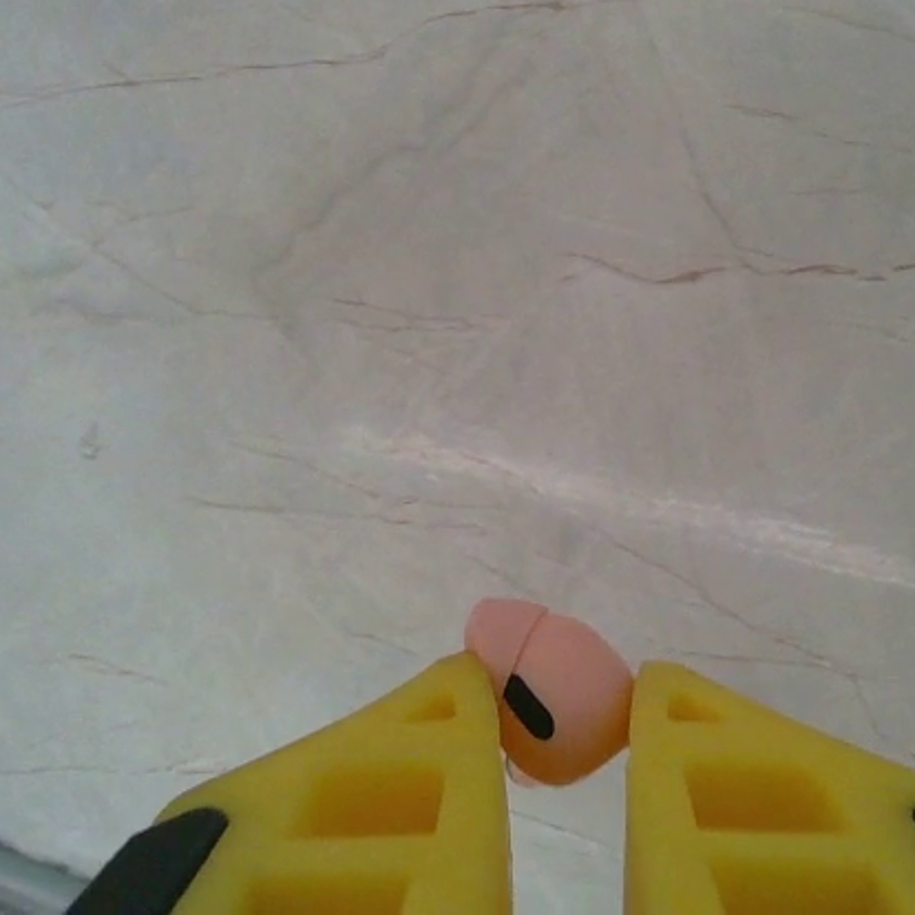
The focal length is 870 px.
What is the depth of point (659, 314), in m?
0.17
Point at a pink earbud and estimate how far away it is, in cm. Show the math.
Position in the image: (553, 686)
Edge pixels: (526, 601), (591, 773)
Span in pixels = √((591 - 526)² + (773 - 601)²) = 184 px
True span ≈ 1.8 cm
Distance = focal length · true span / span in pixels = 870 · 1.8 / 184 = 8.5 cm
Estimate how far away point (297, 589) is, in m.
0.21
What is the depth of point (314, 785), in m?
0.07
